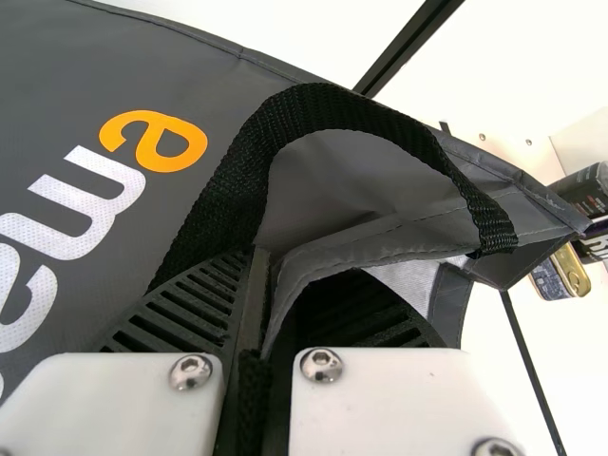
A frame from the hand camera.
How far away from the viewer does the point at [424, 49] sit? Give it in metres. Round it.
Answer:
0.42 metres
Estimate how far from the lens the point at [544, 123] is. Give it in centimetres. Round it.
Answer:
67 centimetres
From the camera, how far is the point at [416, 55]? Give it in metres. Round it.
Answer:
0.43 metres
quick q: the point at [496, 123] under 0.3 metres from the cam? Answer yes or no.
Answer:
no
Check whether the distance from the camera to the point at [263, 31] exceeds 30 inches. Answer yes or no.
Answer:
no
